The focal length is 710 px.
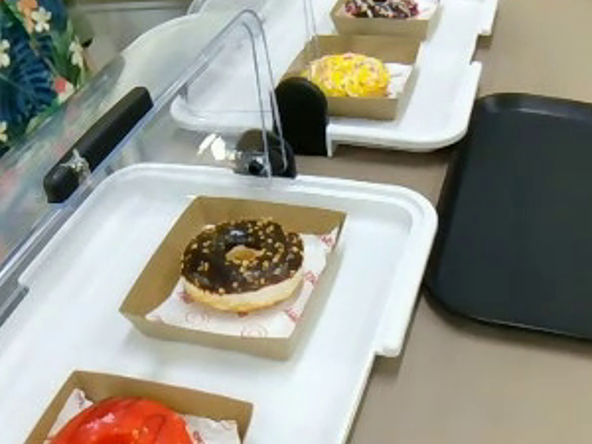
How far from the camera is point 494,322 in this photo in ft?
1.61

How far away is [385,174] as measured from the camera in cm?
65.5

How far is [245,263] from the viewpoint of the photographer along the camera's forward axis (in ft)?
1.71

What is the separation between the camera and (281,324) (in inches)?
19.84

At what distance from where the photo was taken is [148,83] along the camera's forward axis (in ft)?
1.38

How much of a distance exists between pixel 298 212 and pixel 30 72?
32.6cm

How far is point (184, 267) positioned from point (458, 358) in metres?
0.21

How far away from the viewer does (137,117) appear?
374 mm

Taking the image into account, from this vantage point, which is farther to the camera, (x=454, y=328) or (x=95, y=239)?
(x=95, y=239)

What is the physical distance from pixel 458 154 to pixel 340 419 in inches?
12.67

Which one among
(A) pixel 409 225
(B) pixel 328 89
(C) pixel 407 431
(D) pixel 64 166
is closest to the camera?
(D) pixel 64 166

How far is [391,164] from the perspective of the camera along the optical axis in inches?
26.34

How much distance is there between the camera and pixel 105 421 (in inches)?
15.91

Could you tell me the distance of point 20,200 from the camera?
335 mm

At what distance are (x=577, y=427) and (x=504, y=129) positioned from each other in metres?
0.36

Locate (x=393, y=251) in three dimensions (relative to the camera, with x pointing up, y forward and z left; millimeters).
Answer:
(-22, 559, -77)

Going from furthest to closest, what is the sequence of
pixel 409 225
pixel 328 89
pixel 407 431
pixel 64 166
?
pixel 328 89 > pixel 409 225 > pixel 407 431 > pixel 64 166

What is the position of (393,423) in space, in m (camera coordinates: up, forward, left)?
(-0.126, 0.435, -0.063)

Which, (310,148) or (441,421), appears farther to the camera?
(310,148)

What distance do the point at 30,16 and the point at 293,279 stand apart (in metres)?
0.40

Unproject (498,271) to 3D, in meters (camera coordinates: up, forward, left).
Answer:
(-0.035, 0.536, -0.157)

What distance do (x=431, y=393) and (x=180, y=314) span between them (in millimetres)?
191
